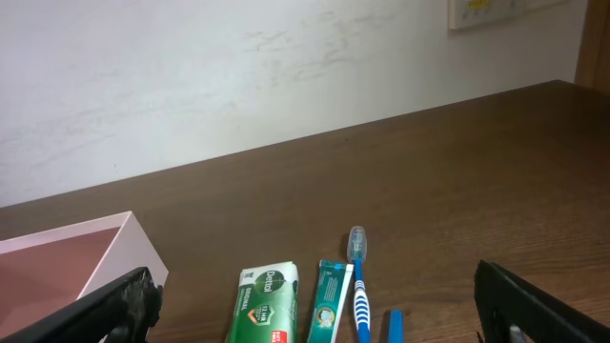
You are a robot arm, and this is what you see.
Prompt: How far should you strafe to line up with the green toothpaste tube at (334, 279) (cm)?
Response: right by 2.9 cm

Prompt: Is the toothbrush at (356, 244) positioned less than 13 cm from the arm's fingertips? Reply YES or NO.
Response: NO

Prompt: Looking at this wrist-camera photo, should the end effector go up or down to be pointed right at the green Dettol pack?
Response: down

